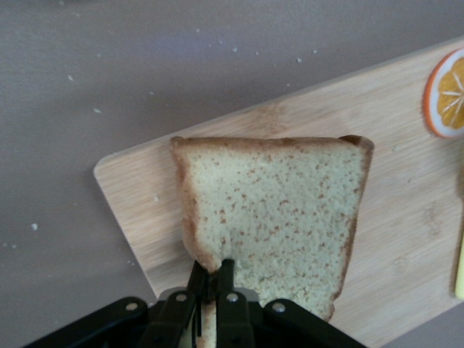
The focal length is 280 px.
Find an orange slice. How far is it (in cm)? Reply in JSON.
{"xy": [444, 97], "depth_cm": 18.2}
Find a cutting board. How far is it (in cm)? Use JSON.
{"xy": [402, 270], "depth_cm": 22.7}
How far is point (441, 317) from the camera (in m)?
0.28
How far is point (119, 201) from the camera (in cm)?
14.9
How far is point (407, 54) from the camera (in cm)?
18.4
